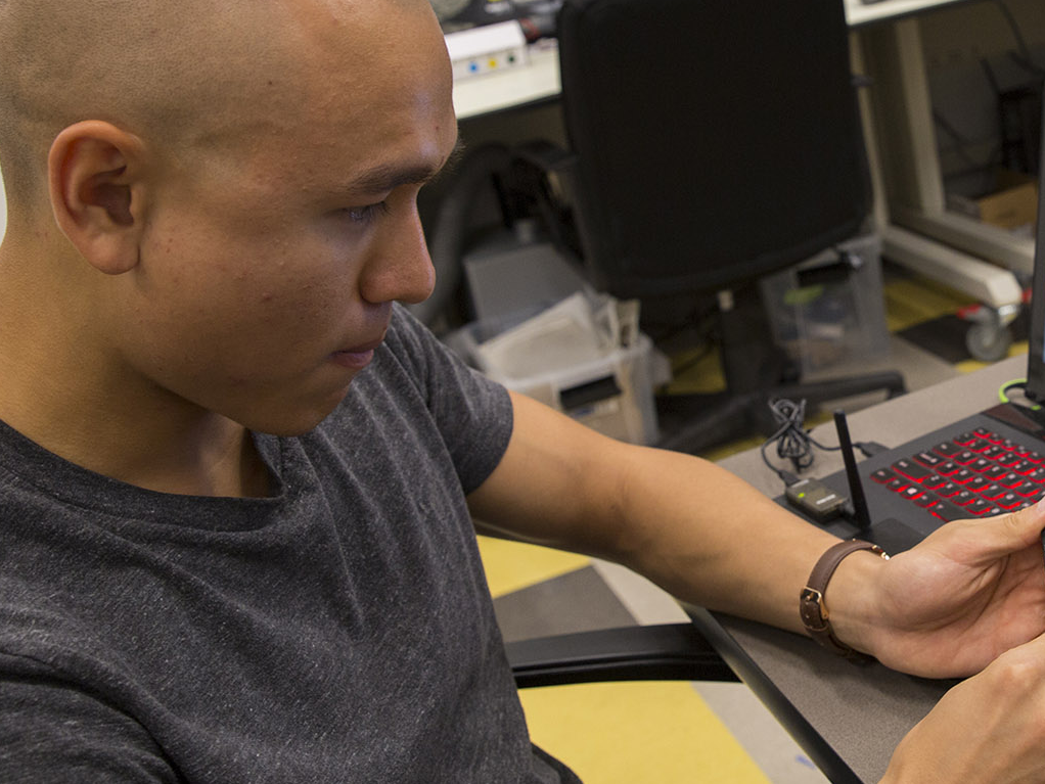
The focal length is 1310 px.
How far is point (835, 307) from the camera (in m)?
2.893
